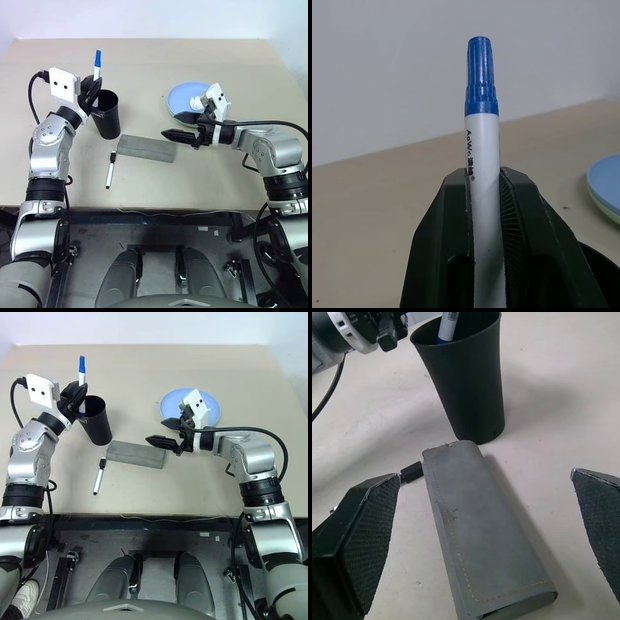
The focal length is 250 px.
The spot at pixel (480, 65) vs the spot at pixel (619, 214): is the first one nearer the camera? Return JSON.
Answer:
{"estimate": true}
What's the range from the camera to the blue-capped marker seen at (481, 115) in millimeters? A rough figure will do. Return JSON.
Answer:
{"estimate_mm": 98}
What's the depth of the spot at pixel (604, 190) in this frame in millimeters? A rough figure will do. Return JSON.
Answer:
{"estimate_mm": 345}
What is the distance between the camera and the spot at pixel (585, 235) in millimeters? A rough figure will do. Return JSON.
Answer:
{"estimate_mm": 292}
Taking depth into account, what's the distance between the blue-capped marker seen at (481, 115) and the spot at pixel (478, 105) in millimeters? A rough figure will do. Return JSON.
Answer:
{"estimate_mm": 4}
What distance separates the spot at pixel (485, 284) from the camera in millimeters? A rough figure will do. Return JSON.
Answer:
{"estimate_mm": 84}
